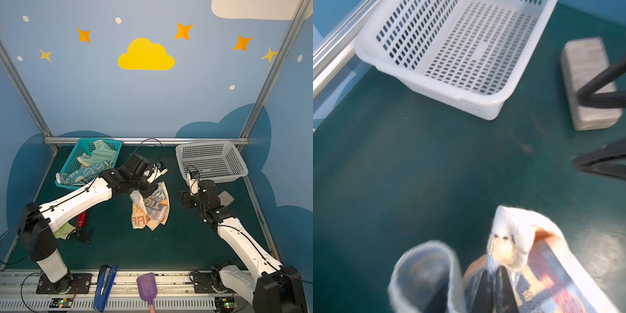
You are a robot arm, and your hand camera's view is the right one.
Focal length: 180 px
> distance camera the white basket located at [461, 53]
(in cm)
It's about 40 centimetres away.
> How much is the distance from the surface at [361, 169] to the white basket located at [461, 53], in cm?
29 centimetres or so.
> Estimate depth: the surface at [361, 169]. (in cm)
Roughly 35 centimetres from the viewpoint.
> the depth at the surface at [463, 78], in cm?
38 centimetres, roughly.
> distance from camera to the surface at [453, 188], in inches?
That's 12 inches.
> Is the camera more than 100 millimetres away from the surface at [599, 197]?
Yes.
